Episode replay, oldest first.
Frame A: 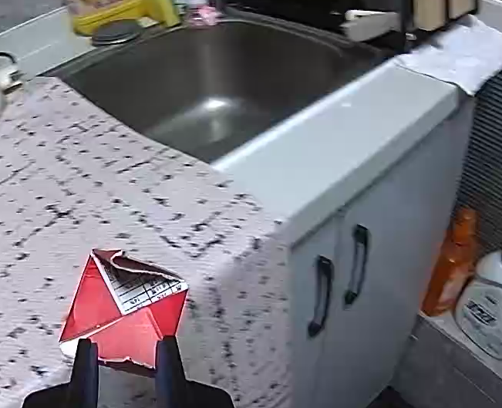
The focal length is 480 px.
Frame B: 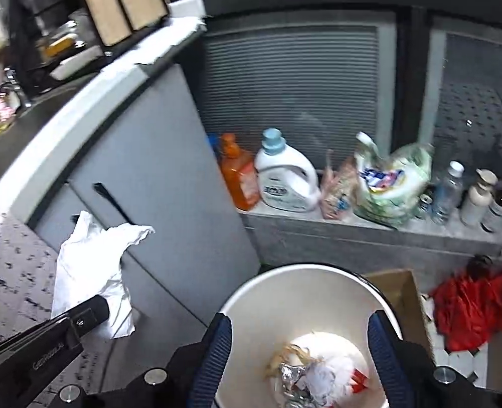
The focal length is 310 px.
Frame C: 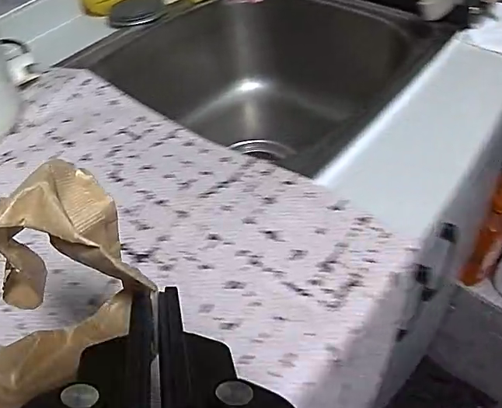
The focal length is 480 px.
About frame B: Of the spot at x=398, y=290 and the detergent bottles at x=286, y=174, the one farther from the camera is the detergent bottles at x=286, y=174.
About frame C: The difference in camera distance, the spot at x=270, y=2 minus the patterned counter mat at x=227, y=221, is 30.7 cm.
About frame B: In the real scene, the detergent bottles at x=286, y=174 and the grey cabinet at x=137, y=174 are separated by 40.3 cm, point to point.
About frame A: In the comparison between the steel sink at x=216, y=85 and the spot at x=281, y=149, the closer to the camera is the spot at x=281, y=149.
